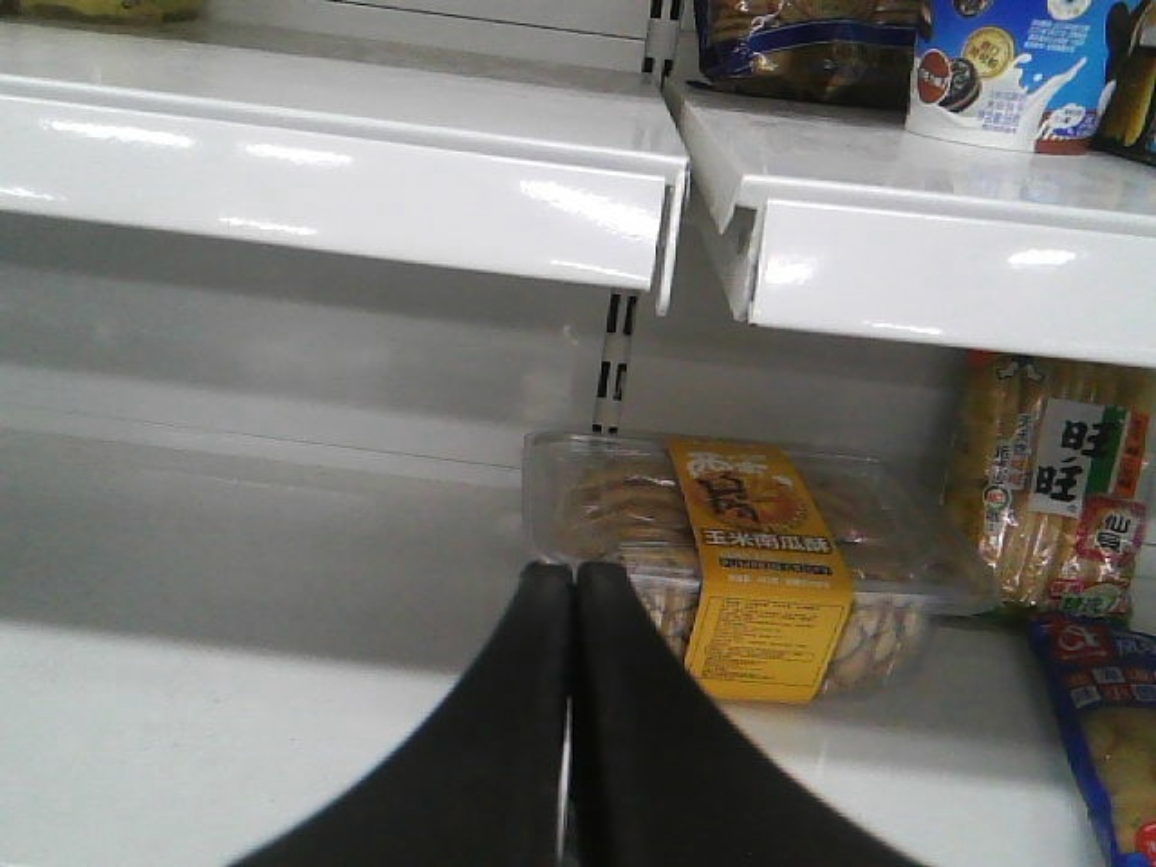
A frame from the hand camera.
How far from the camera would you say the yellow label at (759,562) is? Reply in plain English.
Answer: Looking through the camera, the yellow label at (759,562) is about 43.3 cm away.
